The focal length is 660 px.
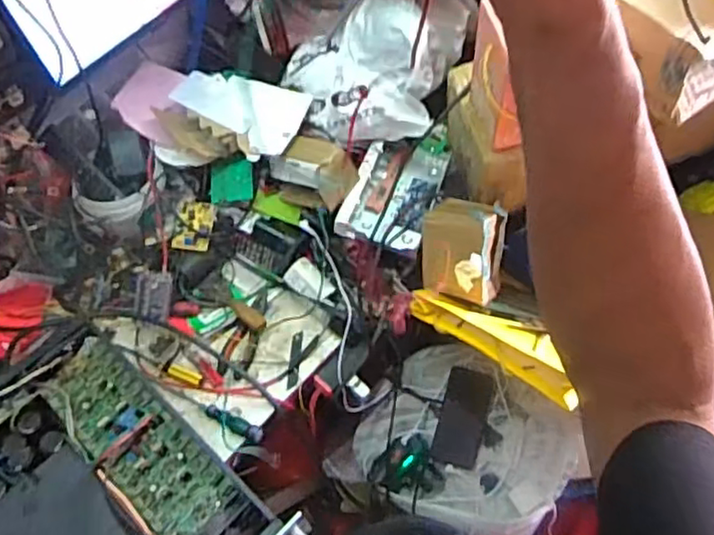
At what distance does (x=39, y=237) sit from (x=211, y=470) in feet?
1.726

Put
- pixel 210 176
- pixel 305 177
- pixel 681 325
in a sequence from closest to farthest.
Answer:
pixel 681 325 < pixel 305 177 < pixel 210 176

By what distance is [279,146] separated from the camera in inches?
40.94

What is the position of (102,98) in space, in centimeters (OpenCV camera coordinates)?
(-41.2, -27.4, 109.3)

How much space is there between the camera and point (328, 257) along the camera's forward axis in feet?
3.547

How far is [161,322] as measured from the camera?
1.089 m

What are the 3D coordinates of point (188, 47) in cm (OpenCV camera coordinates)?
(-29.4, -38.7, 117.5)

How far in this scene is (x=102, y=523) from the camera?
82.9 centimetres

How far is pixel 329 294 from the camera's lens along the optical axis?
1.074 metres

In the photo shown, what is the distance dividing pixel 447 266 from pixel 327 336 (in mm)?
226

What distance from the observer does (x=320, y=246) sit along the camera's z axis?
109.8 centimetres

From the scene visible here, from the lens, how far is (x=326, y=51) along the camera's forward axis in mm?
1099

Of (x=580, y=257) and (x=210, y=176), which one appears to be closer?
(x=580, y=257)

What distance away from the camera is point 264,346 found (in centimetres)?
107.8

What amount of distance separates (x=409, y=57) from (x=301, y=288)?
1.352 ft

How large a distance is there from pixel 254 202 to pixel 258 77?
0.686ft

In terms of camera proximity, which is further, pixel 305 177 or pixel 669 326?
pixel 305 177

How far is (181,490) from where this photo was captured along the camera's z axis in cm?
88.4

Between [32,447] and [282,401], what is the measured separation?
0.350 meters

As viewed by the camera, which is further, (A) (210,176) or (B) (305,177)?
(A) (210,176)

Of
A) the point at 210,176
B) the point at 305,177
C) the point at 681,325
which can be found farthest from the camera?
the point at 210,176

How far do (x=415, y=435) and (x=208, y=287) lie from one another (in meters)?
0.437

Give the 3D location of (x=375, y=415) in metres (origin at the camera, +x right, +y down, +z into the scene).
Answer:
(0.033, 0.258, 1.146)
